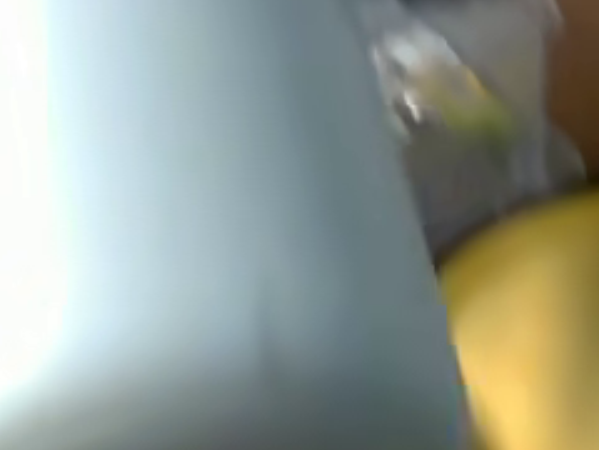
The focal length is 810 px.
How far away from the viewer does point [260, 278] sit? (Unit: inches)

The camera is 2.9 inches from point [260, 278].

Check whether the distance from the camera to point [126, 203] is below 4 inches.

yes

How far is point [260, 278] to point [126, 203]? (Unit: inches)

Close to 0.6 inches.

What's the as-the-crow-flies distance from point [535, 286] to point [253, 241]? (Unit: inches)

Around 12.9 inches, point to point.

What's the z-distance of point [595, 216] from the camera? (Unit: inches)

The depth is 15.3 inches.

Estimate the camera's range to point [253, 241]. (Unit: inches)

Roughly 3.0 inches.

What's the range from the camera to point [535, 286]? (Unit: inches)

Point [535, 286] sits about 15.1 inches away.

